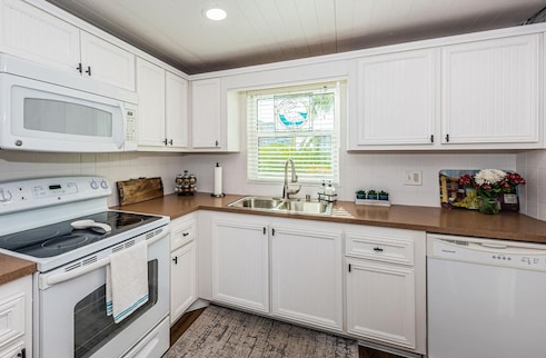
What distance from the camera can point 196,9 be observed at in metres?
1.67

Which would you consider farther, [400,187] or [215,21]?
[400,187]

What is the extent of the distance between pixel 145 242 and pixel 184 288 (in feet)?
2.50

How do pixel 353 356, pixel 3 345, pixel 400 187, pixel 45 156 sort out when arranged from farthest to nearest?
pixel 400 187
pixel 353 356
pixel 45 156
pixel 3 345

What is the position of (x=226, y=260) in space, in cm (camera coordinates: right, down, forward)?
(-40, 67, 226)

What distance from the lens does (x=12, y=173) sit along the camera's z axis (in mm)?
1458

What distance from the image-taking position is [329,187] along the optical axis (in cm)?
256

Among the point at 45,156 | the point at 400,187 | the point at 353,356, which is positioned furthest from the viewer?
the point at 400,187

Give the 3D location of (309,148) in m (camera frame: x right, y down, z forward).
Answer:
(0.34, -0.31, 2.71)

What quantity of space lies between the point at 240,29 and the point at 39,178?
1735 millimetres

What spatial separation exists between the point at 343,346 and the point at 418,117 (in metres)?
1.73

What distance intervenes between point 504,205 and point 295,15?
6.79ft

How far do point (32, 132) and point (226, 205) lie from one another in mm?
1444

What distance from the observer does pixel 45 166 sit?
5.36ft

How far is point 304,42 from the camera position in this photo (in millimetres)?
2305

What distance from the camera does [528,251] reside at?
167 centimetres

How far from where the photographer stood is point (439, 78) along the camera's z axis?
202cm

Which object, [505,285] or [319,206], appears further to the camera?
[319,206]

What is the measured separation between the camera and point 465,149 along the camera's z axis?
204 centimetres

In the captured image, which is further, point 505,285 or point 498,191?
point 498,191

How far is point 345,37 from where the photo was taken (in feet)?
7.29

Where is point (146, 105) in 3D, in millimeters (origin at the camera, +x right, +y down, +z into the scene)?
(-1038, -604, 2062)

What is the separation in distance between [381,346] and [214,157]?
7.17 feet
